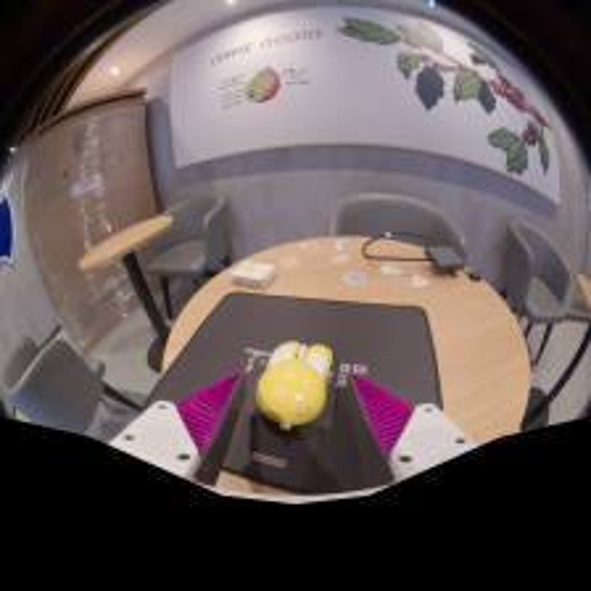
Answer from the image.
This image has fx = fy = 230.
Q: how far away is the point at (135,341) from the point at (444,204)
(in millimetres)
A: Best guess: 2323 mm.
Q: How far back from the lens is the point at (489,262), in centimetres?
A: About 113.3 cm from the camera.
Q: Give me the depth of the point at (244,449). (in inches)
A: Depth: 6.3 in.
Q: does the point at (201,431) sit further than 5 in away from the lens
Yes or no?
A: no
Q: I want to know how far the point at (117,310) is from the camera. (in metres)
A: Roughly 1.507 m.
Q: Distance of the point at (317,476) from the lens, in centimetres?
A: About 13.7 cm.
